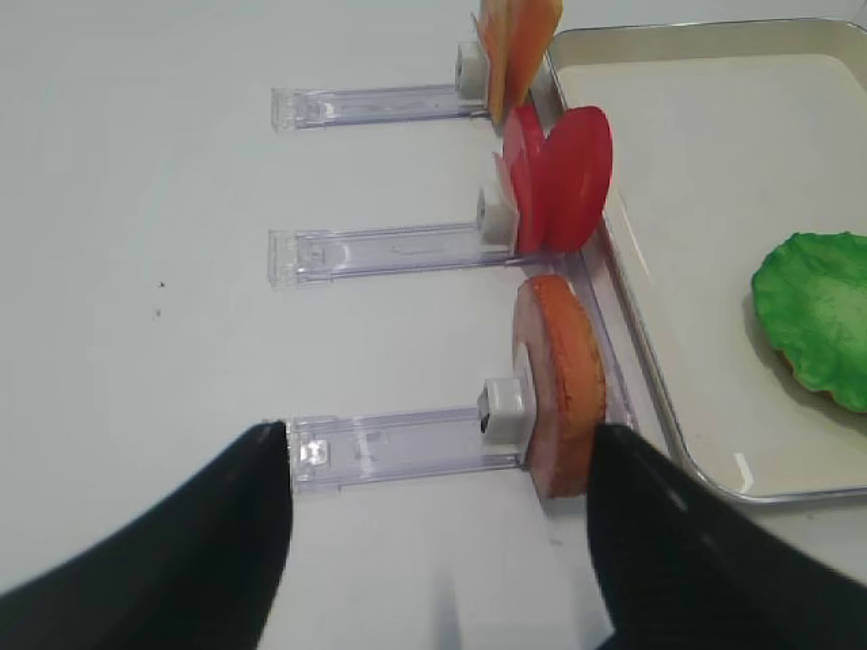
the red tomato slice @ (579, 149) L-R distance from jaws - 8 cm right
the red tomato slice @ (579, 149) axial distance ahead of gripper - 24 cm
